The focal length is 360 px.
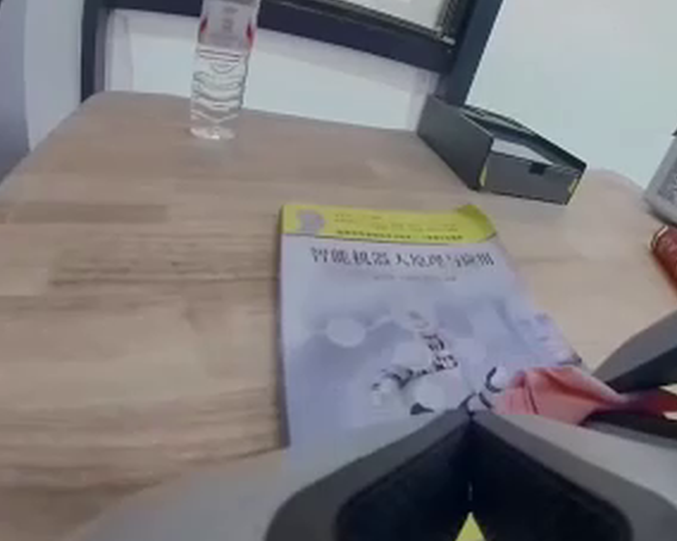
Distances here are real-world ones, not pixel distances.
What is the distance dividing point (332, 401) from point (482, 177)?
1.268 ft

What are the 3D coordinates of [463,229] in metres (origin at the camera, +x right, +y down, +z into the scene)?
(0.112, -0.037, 0.312)

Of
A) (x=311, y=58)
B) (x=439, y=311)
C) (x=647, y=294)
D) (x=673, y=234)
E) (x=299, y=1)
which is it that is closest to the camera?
(x=439, y=311)

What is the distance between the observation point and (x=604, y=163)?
49.78 inches

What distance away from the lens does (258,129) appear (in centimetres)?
48.7

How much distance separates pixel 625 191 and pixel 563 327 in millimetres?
738

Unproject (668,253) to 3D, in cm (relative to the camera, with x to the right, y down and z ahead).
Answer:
(46.5, -1.5, 37.0)

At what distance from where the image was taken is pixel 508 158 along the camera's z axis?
0.43 meters

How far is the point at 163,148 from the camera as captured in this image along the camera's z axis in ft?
1.28

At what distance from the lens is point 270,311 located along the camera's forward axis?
23.2cm

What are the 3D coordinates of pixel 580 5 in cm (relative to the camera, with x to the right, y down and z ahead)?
(73.5, -89.4, 81.1)

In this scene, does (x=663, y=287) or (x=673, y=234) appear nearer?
(x=663, y=287)

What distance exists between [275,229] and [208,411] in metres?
0.16

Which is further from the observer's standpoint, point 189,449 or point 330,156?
point 330,156

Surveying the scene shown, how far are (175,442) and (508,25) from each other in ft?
3.90

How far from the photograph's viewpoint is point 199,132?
0.42 meters

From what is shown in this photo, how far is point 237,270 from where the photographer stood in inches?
10.15

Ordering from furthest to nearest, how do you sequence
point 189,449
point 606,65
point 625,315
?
point 606,65, point 625,315, point 189,449

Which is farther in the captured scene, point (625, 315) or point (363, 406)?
point (625, 315)

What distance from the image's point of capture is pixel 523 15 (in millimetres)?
822

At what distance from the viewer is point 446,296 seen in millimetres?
244

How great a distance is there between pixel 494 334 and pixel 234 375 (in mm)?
156

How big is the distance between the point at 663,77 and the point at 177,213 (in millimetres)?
1905
